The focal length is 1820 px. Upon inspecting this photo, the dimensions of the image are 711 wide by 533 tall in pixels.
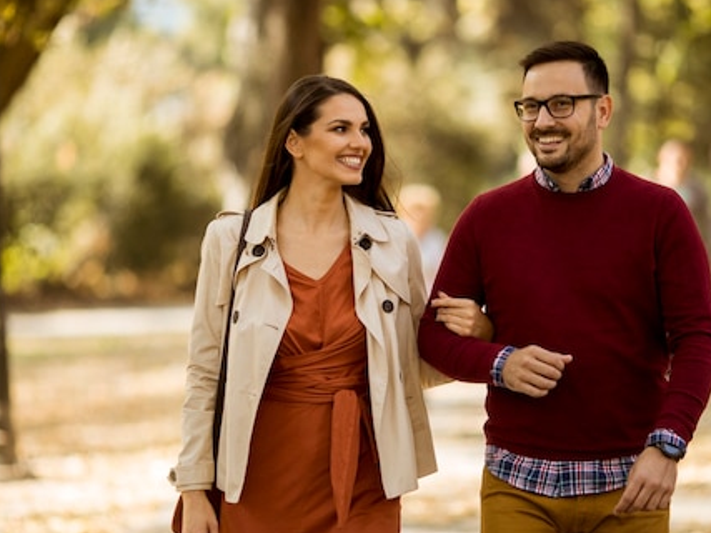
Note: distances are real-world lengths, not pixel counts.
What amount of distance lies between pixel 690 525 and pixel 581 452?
20.0 feet

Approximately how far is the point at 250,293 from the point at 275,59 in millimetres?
12771

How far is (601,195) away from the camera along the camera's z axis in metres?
4.67

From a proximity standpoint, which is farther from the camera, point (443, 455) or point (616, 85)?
point (616, 85)

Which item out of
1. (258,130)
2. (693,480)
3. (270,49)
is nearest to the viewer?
(693,480)

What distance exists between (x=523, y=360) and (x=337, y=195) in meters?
0.82

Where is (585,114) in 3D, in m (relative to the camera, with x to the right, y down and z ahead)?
(0.59, -0.39, 4.67)

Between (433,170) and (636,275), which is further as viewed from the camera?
(433,170)

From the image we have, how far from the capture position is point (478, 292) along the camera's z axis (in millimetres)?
4853

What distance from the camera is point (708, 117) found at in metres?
42.5

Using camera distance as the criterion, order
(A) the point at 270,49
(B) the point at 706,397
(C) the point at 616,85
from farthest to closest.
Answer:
(C) the point at 616,85
(A) the point at 270,49
(B) the point at 706,397

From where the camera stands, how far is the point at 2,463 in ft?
43.3

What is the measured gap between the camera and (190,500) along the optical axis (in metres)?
4.93

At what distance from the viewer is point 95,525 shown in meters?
11.2

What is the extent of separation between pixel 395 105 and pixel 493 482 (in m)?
33.2

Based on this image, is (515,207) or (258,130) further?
(258,130)

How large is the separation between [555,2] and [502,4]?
3.75 feet

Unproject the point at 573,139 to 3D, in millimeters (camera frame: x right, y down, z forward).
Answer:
(555, -324, 4638)

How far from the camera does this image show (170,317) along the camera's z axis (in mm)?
33210

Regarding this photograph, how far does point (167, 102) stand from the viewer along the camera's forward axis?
1828 inches

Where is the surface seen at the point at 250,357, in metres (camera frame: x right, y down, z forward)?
(-0.28, 0.24, 4.81)

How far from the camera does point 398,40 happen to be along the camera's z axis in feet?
145

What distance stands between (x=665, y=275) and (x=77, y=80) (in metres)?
38.1
